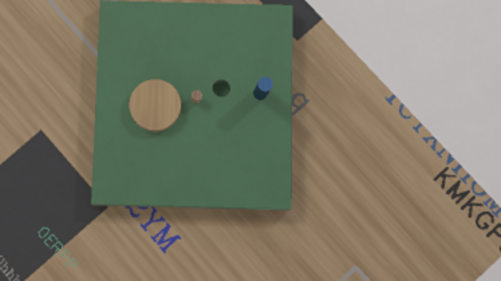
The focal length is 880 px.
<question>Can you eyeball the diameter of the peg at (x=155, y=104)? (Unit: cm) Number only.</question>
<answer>3.8</answer>
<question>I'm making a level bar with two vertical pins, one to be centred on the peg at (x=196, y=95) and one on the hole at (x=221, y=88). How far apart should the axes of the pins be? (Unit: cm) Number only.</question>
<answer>2.0</answer>
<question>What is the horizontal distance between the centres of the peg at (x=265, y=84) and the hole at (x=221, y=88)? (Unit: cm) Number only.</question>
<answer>2.9</answer>
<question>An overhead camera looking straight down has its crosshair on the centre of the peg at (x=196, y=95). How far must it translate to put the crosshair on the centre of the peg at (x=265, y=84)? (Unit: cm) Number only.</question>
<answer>4.8</answer>
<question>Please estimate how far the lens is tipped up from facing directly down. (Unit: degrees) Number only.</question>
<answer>9</answer>
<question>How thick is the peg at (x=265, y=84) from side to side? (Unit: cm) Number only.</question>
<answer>1.1</answer>
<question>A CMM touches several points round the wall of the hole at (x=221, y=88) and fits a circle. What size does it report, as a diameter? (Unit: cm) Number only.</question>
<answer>1.3</answer>
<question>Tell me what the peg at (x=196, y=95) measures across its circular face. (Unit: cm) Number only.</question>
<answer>0.8</answer>
